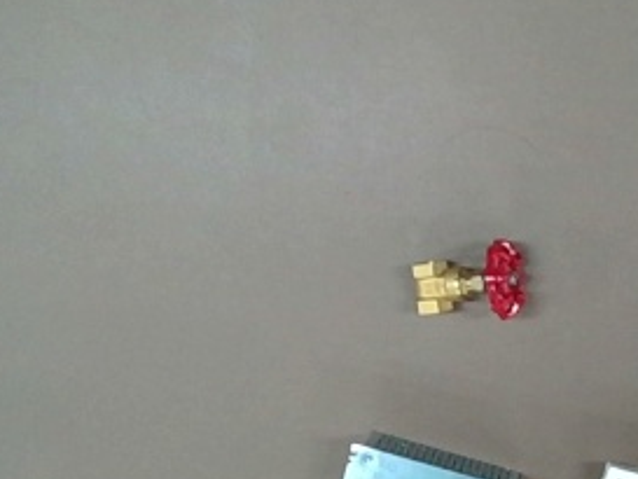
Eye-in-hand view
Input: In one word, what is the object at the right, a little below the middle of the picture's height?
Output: Valve
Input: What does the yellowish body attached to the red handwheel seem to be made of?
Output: It seems to be made of brass.
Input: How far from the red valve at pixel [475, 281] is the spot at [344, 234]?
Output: 0.099 m
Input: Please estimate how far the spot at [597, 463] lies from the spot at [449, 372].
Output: 0.120 m
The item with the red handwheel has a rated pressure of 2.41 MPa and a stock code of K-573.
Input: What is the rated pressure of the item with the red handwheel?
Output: 2.41 MPa
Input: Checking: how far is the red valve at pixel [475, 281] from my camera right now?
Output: 0.590 m
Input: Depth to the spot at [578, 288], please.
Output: 0.595 m
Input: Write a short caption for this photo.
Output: Items on a plain grey-brown surface
